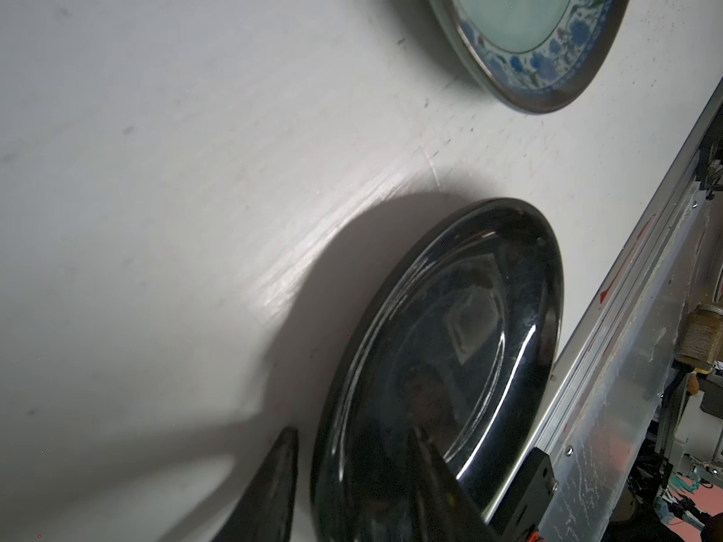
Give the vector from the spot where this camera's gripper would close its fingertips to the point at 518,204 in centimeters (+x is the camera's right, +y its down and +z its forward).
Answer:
(6.1, -7.2, 1.9)

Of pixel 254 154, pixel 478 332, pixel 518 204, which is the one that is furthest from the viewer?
pixel 478 332

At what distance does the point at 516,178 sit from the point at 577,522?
1.583ft

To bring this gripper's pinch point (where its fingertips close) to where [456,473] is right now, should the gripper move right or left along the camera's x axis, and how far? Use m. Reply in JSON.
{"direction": "right", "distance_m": 0.051}

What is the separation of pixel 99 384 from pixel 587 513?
59.6 cm

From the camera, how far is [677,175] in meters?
0.352

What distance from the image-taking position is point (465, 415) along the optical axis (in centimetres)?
15.5

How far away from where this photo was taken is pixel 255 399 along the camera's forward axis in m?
0.087

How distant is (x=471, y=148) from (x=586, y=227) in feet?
0.481

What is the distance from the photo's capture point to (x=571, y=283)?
0.719 feet

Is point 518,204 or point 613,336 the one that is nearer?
point 518,204

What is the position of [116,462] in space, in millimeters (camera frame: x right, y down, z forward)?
(-56, 41, 68)

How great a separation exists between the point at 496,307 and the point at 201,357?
127mm

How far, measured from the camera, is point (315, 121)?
0.245 ft

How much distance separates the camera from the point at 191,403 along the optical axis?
0.076 metres

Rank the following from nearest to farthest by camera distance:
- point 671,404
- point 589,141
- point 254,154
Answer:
1. point 254,154
2. point 589,141
3. point 671,404

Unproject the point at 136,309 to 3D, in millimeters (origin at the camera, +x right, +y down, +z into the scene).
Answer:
(-47, 7, 62)

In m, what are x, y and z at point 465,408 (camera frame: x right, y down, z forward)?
(0.051, 0.063, 0.154)

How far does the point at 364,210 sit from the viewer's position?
91 mm

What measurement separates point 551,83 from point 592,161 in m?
0.100

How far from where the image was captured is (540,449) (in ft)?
0.827

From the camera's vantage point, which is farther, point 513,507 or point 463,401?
point 513,507

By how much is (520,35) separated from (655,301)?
1.466ft

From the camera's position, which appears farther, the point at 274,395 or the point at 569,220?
the point at 569,220

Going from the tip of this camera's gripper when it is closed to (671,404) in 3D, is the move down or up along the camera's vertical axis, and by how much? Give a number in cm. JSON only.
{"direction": "down", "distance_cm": 24.1}

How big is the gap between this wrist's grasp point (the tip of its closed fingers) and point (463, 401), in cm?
7.9

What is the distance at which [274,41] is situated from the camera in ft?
0.213
